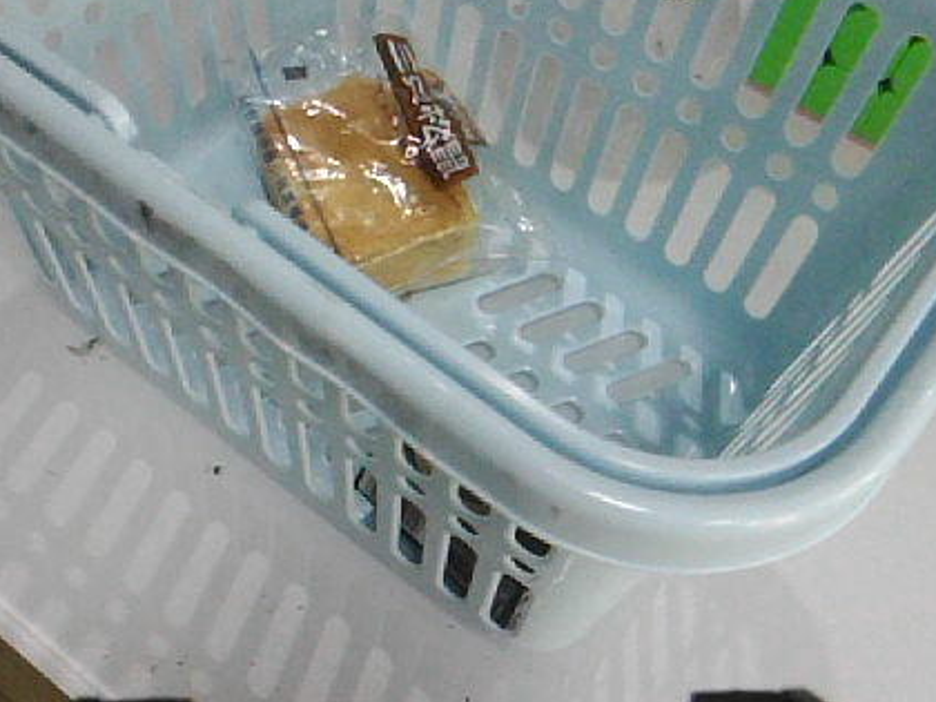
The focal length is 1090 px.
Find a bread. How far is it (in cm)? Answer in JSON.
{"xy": [339, 172], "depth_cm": 41.1}
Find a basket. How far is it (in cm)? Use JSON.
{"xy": [794, 177], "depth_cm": 37.9}
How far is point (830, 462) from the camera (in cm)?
21.9
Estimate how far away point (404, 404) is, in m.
0.224
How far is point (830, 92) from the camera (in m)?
0.363
